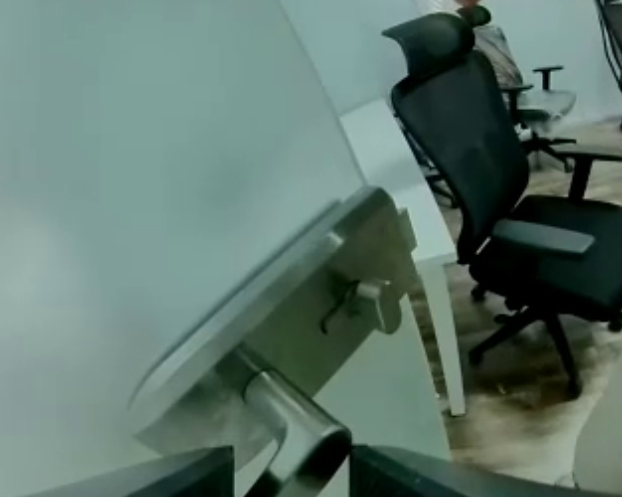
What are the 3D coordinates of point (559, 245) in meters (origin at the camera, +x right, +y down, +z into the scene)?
(0.525, -0.026, 0.548)

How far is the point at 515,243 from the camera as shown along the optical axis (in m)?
0.630

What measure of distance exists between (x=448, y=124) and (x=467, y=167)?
13.1 cm

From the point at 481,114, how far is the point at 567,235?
476 millimetres

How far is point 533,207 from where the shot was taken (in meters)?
0.957

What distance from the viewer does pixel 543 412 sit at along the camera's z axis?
741 mm

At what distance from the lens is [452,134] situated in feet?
2.593

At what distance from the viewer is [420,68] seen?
29.31 inches

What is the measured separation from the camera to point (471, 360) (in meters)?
0.987

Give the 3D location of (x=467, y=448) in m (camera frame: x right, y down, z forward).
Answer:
(0.506, 0.601, 0.751)

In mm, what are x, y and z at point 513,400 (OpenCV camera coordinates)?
(686, 475, 814)

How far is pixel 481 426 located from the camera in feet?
2.595

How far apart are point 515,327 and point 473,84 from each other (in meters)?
0.793

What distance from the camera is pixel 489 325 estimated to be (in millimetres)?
1098

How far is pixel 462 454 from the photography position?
74.4 cm

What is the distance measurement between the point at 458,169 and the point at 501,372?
0.708 meters
